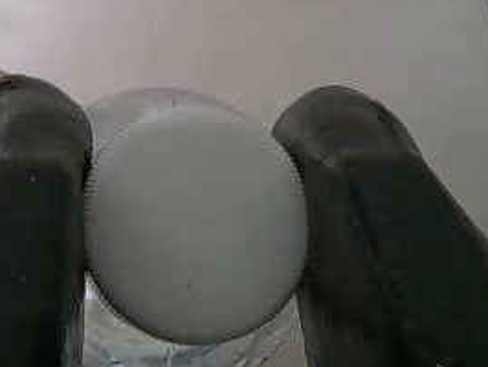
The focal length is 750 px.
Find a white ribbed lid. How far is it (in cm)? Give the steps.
Location: (195, 230)
Edges: (196, 105), (196, 344)
Span in pixels = 344 - 105 = 239 px
Real span ~ 2.6 cm
Depth = focal length * real span / span in pixels = 750 * 2.6 / 239 = 8.2 cm
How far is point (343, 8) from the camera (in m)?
0.597
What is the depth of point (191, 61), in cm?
64.5
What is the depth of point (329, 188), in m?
0.078
